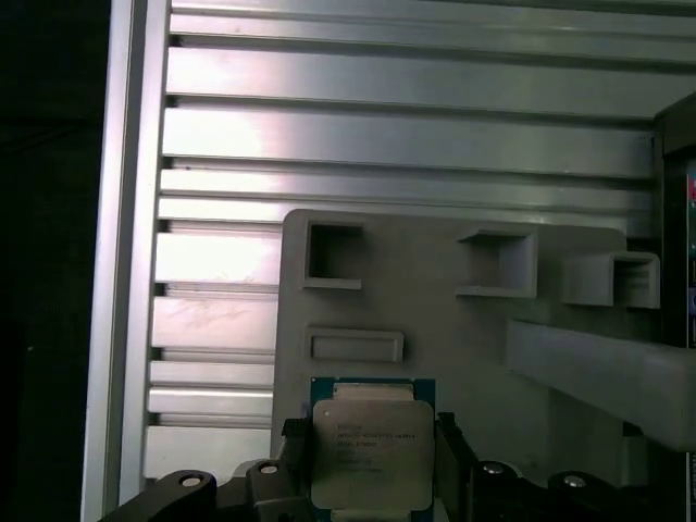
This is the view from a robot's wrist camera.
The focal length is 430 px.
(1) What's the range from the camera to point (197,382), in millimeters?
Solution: 267 millimeters
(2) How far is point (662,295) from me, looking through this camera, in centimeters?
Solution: 26.4 centimeters
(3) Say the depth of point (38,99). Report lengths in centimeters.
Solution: 108.4 centimeters
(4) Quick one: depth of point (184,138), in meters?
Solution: 0.273 meters
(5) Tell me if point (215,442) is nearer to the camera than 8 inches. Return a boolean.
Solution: False
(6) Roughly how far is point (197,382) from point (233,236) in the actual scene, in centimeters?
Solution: 9.3 centimeters
